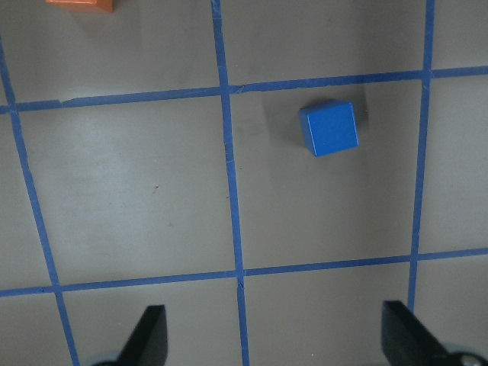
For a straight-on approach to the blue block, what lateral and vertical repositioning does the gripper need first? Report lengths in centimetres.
right by 7.5 and up by 9.7

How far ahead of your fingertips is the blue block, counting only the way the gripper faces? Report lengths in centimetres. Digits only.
22.8

